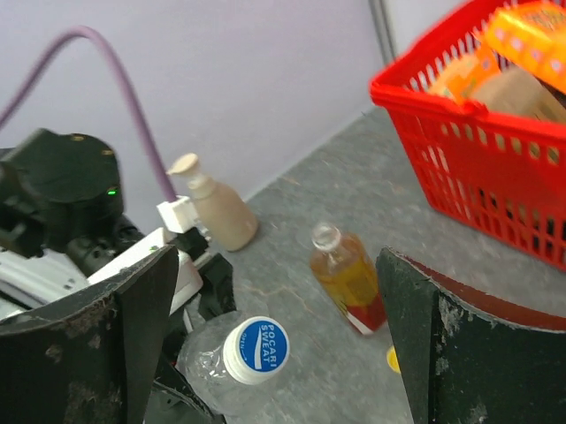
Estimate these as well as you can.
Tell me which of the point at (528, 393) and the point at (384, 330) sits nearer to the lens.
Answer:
point at (528, 393)
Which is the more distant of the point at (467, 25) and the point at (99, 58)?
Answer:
point at (99, 58)
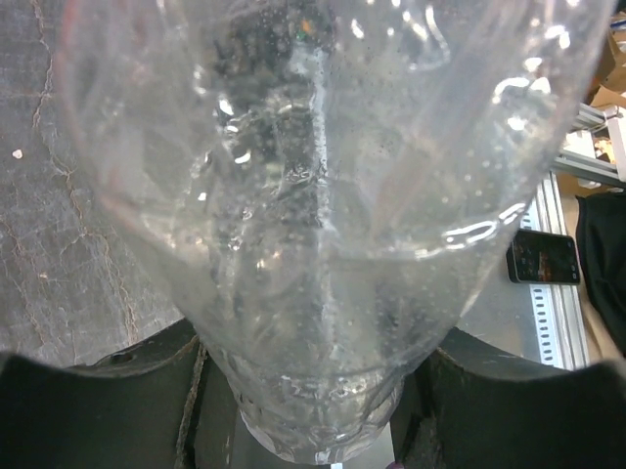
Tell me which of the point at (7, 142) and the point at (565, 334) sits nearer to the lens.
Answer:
point at (7, 142)
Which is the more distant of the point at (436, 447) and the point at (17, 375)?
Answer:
point at (436, 447)
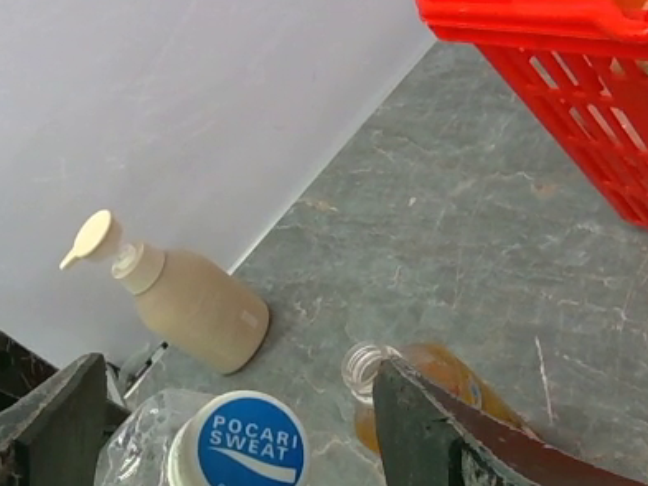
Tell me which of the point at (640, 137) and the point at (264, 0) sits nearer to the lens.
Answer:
point at (640, 137)
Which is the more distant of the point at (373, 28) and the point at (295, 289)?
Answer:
point at (373, 28)
